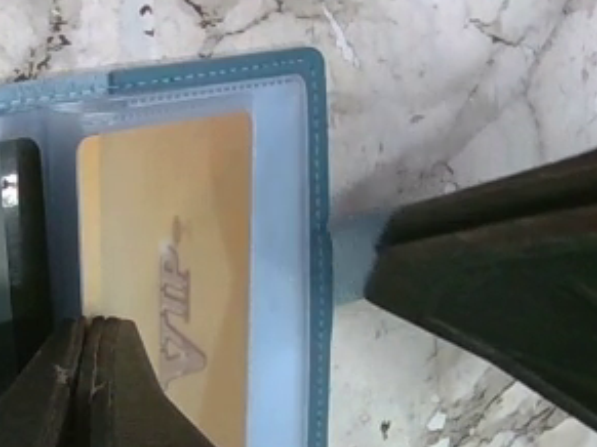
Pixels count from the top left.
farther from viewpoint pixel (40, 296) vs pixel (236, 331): pixel (236, 331)
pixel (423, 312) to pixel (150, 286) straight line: 0.05 m
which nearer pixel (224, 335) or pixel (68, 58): pixel (68, 58)
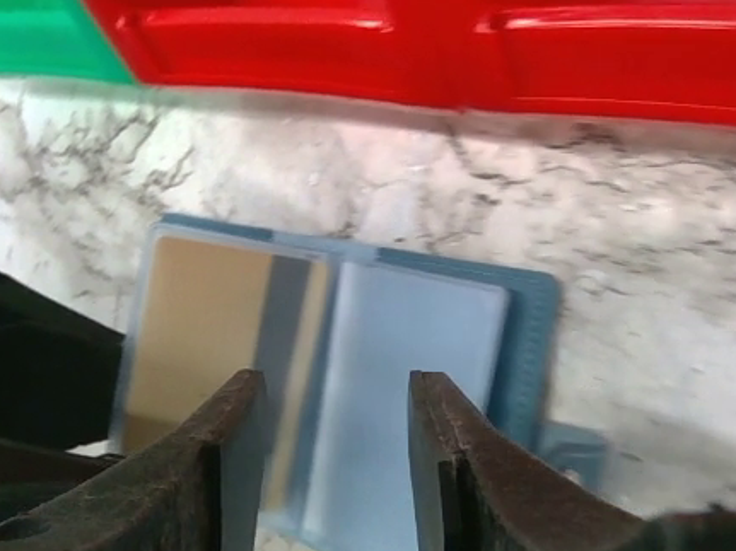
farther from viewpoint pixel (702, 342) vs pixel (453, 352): pixel (453, 352)
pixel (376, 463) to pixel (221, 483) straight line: 0.13 m
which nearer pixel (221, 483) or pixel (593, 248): pixel (221, 483)
